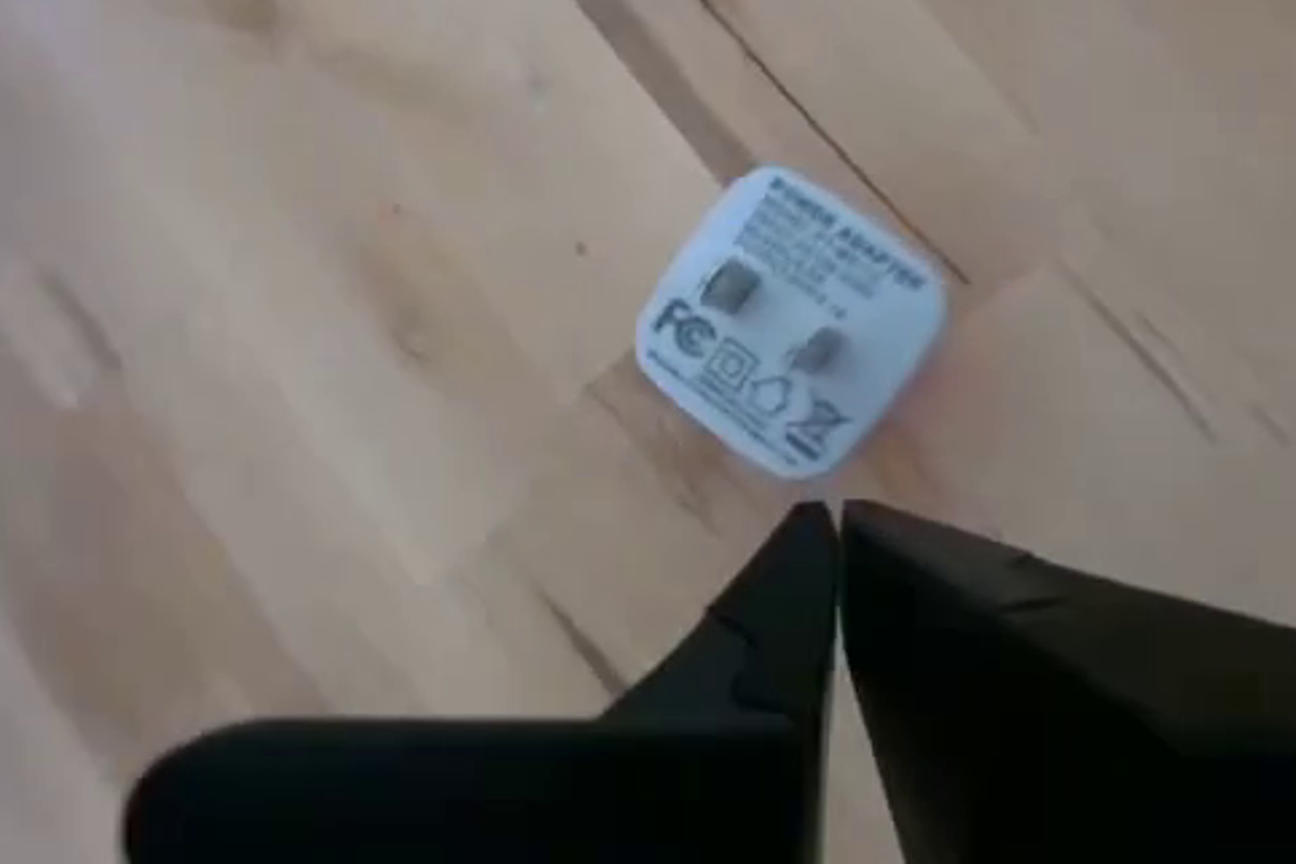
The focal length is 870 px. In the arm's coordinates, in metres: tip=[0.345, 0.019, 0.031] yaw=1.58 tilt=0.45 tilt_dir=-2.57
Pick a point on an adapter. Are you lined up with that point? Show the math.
Adapter: pixel (795, 355)
Going straight down, the gripper lands at: (865, 503)
Offset right in the image ≈ -0.011 m
Offset up in the image ≈ 0.024 m
Image right, in the arm's axes = (cos(yaw), sin(yaw)) = (cos(1.58), sin(1.58)) = (-0.009, 1.000)
Image up, in the arm's axes = (-sin(yaw), cos(yaw)) = (-1.000, -0.009)
Move = offset right × image right + offset up × image up = -0.011 × (-0.009, 1.000) + 0.024 × (-1.000, -0.009) = (-0.024, -0.011) m
Goal = tip + move = (0.345, 0.019) + (-0.024, -0.011) = (0.321, 0.008) m
Distance to move = √((-0.024)² + (-0.011)²) = 0.026 m
Lined up (within 0.02 m)? 0.026 ≥ 0.02, so no
